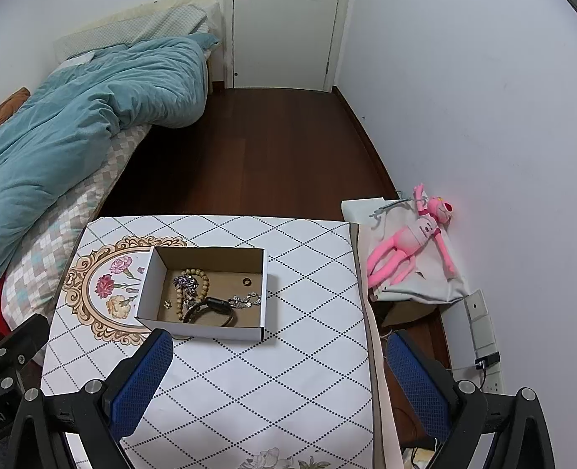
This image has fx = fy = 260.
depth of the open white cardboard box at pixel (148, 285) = 330 millimeters
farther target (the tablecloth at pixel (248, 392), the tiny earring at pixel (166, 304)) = the tiny earring
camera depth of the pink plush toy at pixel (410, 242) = 774 millimeters
